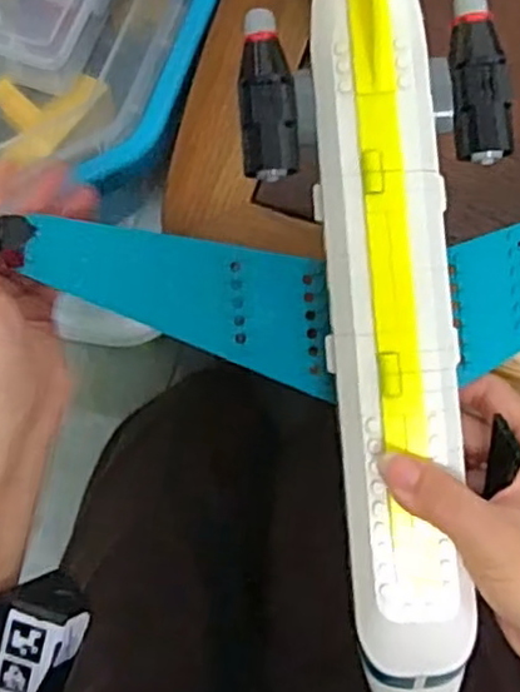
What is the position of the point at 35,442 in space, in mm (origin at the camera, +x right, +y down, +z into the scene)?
(-99, 41, 361)

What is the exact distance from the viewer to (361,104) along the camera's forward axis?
313 mm

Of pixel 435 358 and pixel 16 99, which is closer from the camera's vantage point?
pixel 435 358

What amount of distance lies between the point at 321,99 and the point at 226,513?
1.274 feet

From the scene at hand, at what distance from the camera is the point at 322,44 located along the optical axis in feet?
1.04

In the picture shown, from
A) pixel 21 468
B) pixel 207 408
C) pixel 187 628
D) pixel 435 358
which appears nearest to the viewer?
pixel 435 358

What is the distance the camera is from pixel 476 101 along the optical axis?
0.32 metres

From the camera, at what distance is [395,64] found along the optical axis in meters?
0.31

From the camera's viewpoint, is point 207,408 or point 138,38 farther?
point 207,408

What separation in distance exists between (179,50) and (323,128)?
0.655 feet

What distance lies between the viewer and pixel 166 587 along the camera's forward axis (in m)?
0.59

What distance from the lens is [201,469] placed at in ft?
2.17

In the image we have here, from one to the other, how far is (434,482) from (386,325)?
0.200 ft

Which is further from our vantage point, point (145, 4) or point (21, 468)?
point (145, 4)

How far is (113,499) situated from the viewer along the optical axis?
669 millimetres

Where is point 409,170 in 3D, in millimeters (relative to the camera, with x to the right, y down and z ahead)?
(60, -71, 316)

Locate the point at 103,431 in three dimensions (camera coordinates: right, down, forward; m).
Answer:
(-0.159, 0.083, 0.831)

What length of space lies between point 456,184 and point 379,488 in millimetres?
212

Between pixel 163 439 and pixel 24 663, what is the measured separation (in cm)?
36.1

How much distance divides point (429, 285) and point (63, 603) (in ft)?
0.65

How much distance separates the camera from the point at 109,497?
674 mm

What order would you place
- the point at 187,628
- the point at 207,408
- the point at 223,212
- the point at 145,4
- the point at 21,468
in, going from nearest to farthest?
the point at 21,468, the point at 223,212, the point at 145,4, the point at 187,628, the point at 207,408

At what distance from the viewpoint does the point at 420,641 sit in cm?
32.8
